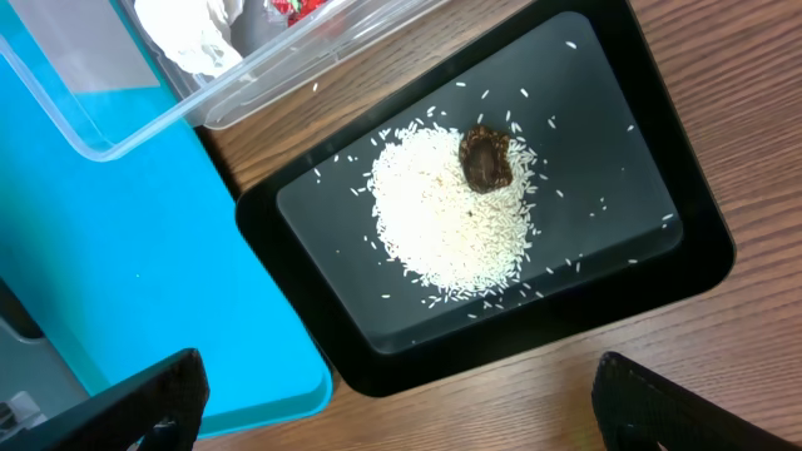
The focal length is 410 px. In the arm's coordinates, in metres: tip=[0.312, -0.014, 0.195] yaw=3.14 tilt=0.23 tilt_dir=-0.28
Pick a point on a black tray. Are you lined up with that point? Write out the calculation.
Black tray: pixel (396, 343)
Going straight down, the gripper lands at: (462, 174)
Error right in the image ≈ -0.048 m
Error up in the image ≈ -0.149 m
Image right, in the arm's axes = (cos(yaw), sin(yaw)) = (cos(3.14), sin(3.14)) = (-1.000, 0.002)
Image up, in the arm's axes = (-sin(yaw), cos(yaw)) = (-0.002, -1.000)
Move = error right · image right + error up · image up = -0.048 · (-1.000, 0.002) + (-0.149) · (-0.002, -1.000) = (0.048, 0.149) m
Target = tip + move = (0.312, -0.014) + (0.048, 0.149) = (0.360, 0.135) m
Distance to move = √(0.048² + 0.149²) = 0.157 m
Lined up (within 0.02 m)? 0.157 ≥ 0.02, so no
